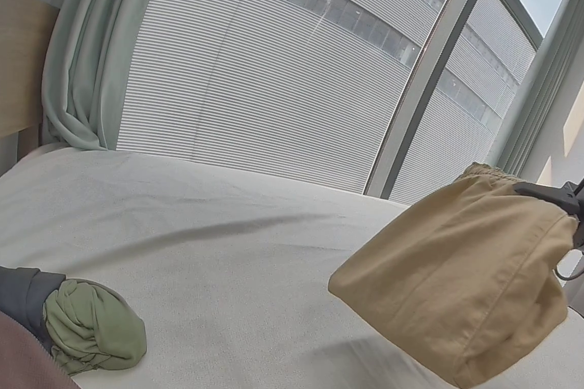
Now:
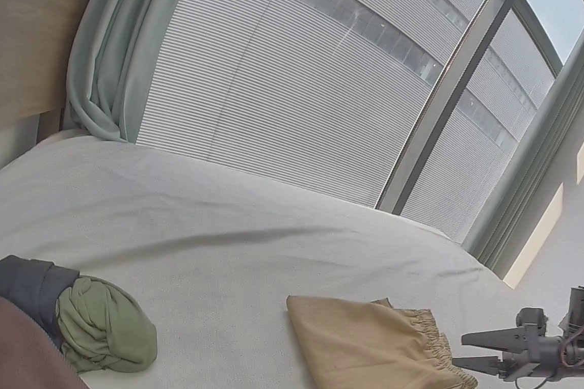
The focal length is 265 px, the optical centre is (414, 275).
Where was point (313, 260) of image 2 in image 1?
[302, 247]
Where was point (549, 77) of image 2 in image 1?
[529, 52]
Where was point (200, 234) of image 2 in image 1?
[185, 230]
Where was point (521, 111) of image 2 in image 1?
[504, 88]
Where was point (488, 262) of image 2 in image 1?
hidden
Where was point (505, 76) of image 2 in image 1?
[485, 54]
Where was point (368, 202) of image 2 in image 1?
[355, 188]
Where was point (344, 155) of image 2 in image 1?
[327, 144]
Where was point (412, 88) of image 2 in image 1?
[391, 72]
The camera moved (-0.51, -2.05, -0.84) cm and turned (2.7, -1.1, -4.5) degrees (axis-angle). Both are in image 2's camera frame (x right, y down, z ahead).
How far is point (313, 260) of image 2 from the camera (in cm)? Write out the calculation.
In image 1: (302, 247)
Lens distortion: small
Corrected for the turn = (302, 247) rotated by (-2.7, 1.1, 4.5) degrees = (310, 251)
Shift in y = 251 - 260 = -9 px, too small to triangulate
Estimated depth ~ 56.5 cm
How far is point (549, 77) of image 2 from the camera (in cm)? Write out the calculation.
In image 1: (529, 52)
Lens distortion: too large to triangulate
Estimated depth ~ 163.7 cm
